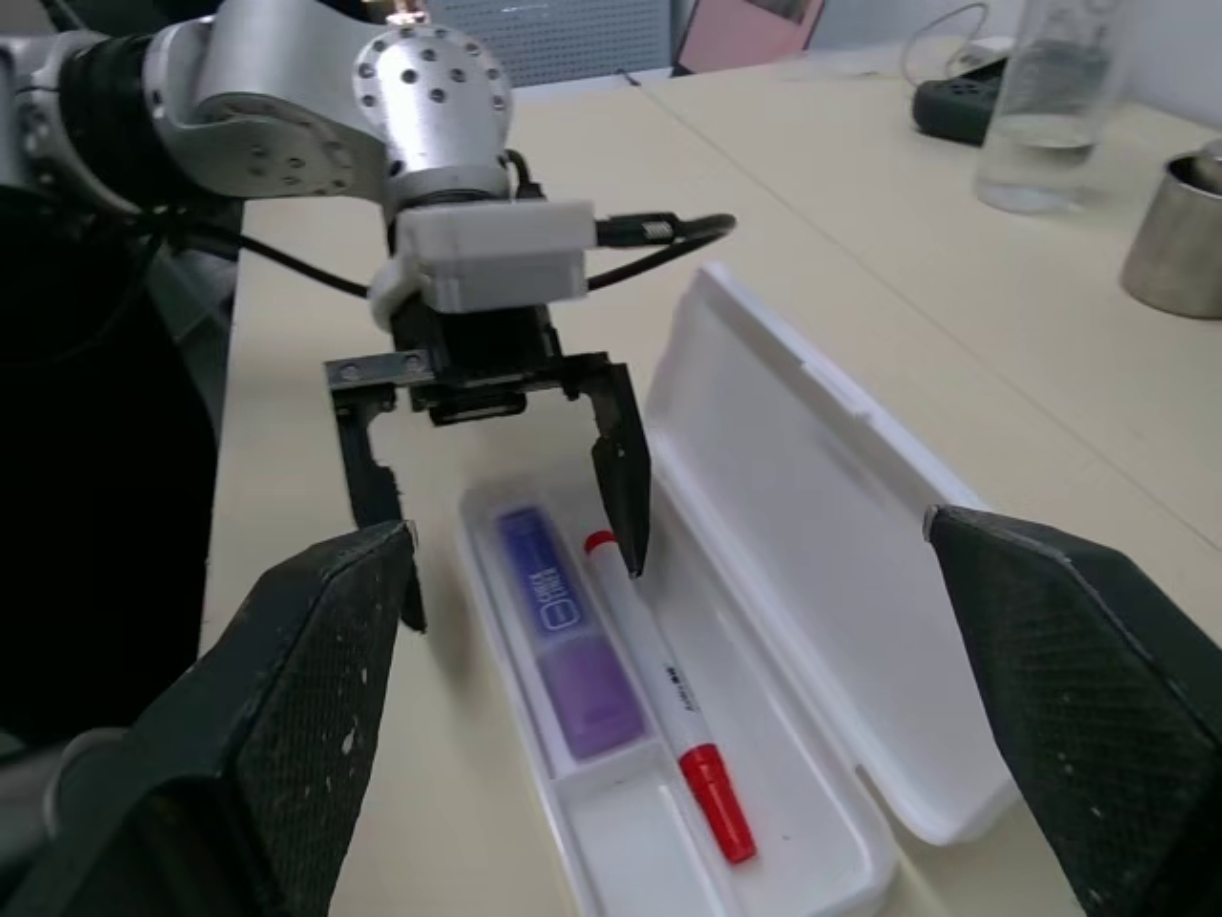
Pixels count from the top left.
Question: Camera distance of the purple highlighter (millimeters)? Leave out the unit.
Answer: 249

Question: Would the purple highlighter go between two walls 12 millimeters apart? (yes/no)
Answer: no

